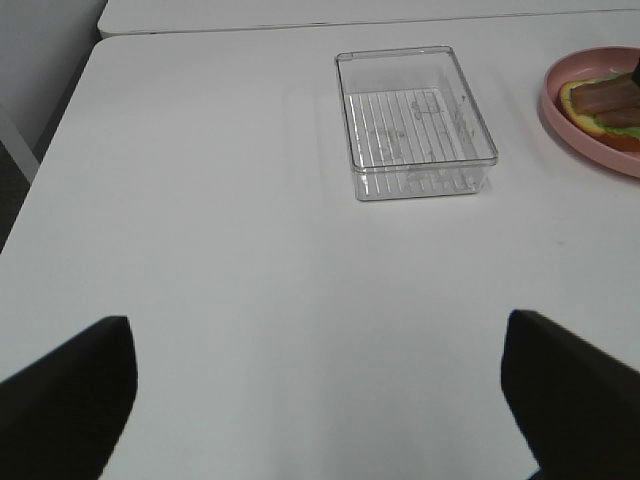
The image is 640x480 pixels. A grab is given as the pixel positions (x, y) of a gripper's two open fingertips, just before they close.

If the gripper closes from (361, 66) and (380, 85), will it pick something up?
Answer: Yes

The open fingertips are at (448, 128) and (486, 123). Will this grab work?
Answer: Yes

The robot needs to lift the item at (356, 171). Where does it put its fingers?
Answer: [[438, 121], [491, 121]]

